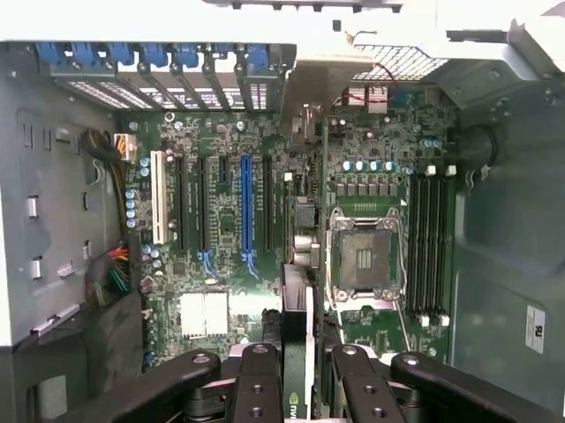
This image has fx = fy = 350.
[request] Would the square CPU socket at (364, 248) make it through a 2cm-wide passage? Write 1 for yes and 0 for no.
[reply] 0
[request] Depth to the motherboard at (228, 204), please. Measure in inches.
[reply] 13.2in or so.
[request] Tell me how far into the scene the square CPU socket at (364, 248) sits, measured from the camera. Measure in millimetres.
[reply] Roughly 343mm from the viewpoint.
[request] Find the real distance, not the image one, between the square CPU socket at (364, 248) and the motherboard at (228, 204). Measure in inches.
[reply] It comes to 5.5in.
